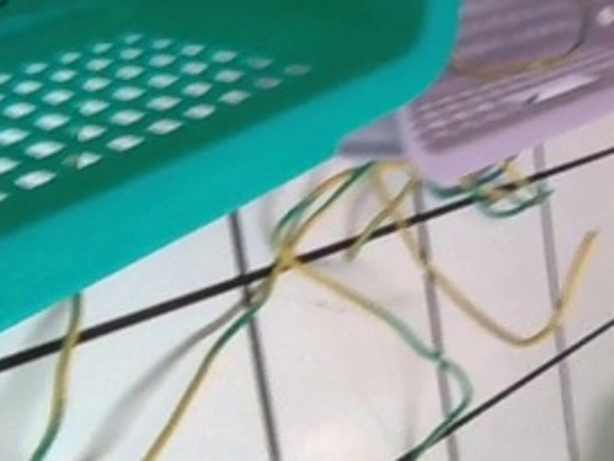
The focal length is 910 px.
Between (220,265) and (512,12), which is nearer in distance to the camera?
(220,265)

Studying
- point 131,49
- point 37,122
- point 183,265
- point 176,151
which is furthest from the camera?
point 183,265

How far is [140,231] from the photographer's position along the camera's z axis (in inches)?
7.13

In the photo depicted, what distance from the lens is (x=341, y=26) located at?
245 mm

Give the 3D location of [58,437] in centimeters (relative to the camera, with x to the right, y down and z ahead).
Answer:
(-7.3, 6.2, 28.8)

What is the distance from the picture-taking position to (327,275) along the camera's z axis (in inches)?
14.18

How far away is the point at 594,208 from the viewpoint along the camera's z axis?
0.50m

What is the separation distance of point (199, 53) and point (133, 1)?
1.99 inches

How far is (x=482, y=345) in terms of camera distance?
17.01 inches

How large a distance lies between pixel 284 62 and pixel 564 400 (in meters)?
0.32

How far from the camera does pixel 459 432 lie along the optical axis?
1.379 ft

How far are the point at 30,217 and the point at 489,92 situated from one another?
24.4cm

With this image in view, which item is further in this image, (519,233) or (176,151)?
(519,233)

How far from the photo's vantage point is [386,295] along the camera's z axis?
38.5cm

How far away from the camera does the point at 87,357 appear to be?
0.29 metres

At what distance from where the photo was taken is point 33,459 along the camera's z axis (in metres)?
0.28

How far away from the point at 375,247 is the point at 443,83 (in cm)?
7.7

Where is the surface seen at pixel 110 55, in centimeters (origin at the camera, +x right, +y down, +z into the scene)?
(-5.3, -4.8, 25.8)

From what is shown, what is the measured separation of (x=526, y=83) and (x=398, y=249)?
90 millimetres

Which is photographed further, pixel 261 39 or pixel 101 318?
pixel 101 318

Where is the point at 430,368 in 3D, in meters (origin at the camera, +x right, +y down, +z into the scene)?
(0.056, 0.062, 0.405)

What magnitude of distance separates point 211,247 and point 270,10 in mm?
96

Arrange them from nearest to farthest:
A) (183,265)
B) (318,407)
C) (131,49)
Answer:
(131,49)
(183,265)
(318,407)
